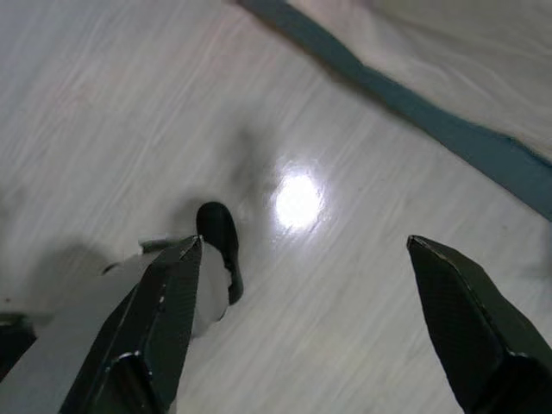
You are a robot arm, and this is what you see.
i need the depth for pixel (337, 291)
Roughly 26 inches.
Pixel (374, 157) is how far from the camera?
Roughly 25 inches.
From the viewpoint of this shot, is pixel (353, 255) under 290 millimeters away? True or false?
False.
